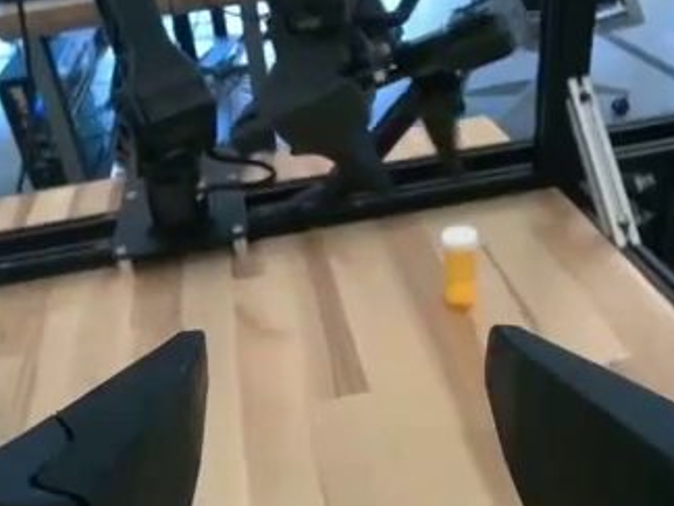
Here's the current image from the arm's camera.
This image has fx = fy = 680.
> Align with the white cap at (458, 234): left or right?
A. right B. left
A
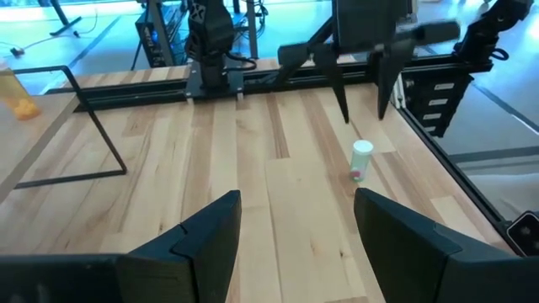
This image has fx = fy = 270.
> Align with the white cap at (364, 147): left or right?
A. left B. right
B
